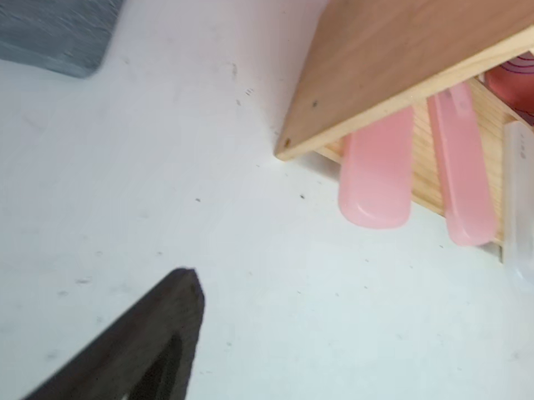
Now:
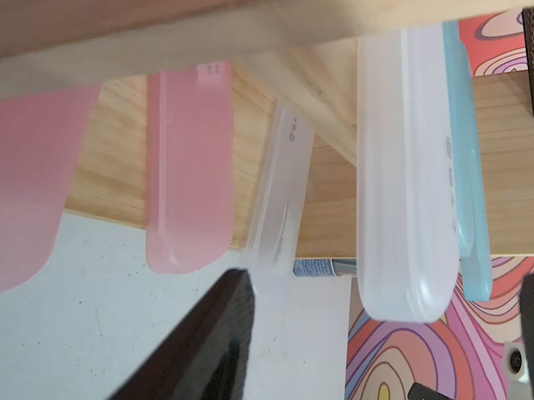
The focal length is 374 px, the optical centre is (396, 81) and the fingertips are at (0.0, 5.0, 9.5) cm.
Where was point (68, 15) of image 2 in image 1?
[461, 52]
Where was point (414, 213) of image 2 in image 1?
out of view
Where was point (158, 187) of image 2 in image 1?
[448, 183]
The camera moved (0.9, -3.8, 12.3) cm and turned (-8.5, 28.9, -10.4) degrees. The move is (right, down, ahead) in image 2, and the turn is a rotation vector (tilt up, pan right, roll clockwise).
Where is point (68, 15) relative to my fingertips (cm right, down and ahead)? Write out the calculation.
Same point in image 1: (461, 52)
Lens distortion: small
Corrected for the turn = (461, 52) rotated by (8.5, -28.9, 10.4) degrees = (277, -13)
Shift in x = 277 - 68 = 209 px
Pixels from centre = 277 - 396 = -119 px
Depth = (focal length · move right - pixels from centre · move ahead) / shift = (374 · 0.9 - (-119) · 12.3) / 209 = (336.6 - (-1463.7)) / 209 = 1800.3 / 209 = 8.6 cm
Right of the camera = (x - centre x) · depth / focal length = (68 - 396) · 8.6 / 374 = -7.5 cm
Down from the camera = (y - centre y) · depth / focal length = (15 - 81) · 8.6 / 374 = -1.5 cm
Offset = (right, down, depth) - fingertips = (-7.5, -1.5, 8.6) - (0.0, 5.0, 9.5) = (-7.5, -6.5, -0.9) cm
Between the fingers? no
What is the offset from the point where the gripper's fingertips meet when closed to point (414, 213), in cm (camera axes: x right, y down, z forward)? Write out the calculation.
Same point in image 1: out of view, so can't triangulate
Depth ≈ 11.4 cm
Right of the camera ≈ 0.5 cm
Down from the camera ≈ 3.8 cm
Offset = (right, down, depth) - fingertips = (0.5, 3.8, 11.4) - (0.0, 5.0, 9.5) = (0.5, -1.2, 1.9) cm
Between the fingers? no
